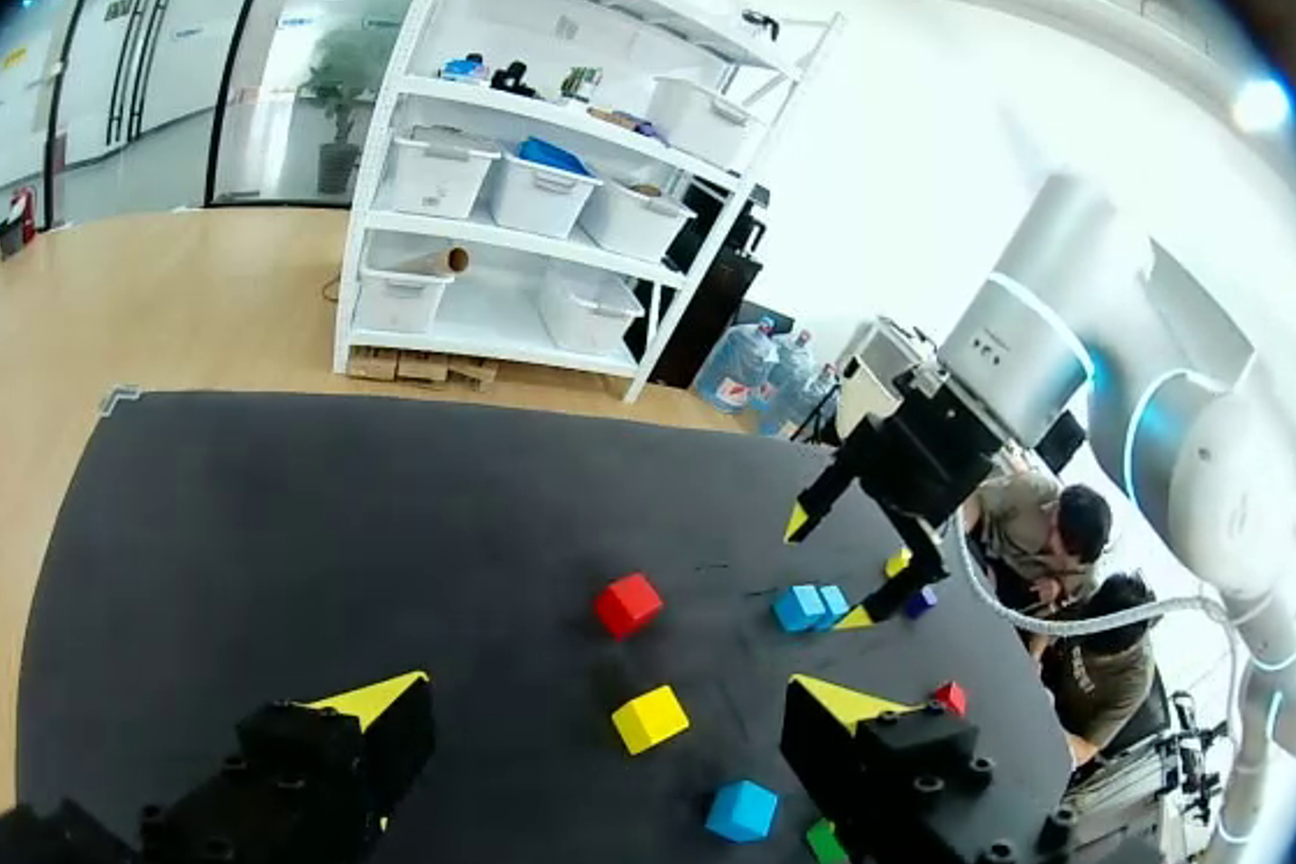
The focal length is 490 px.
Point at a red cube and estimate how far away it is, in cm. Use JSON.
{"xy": [627, 603], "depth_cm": 31.8}
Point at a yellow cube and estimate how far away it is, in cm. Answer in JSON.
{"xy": [648, 719], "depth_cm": 26.6}
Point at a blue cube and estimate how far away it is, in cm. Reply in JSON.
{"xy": [740, 816], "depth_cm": 24.0}
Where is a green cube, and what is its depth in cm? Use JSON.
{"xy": [824, 841], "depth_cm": 25.6}
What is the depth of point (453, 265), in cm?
128.6
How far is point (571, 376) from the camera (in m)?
1.899
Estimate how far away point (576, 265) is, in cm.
169.3
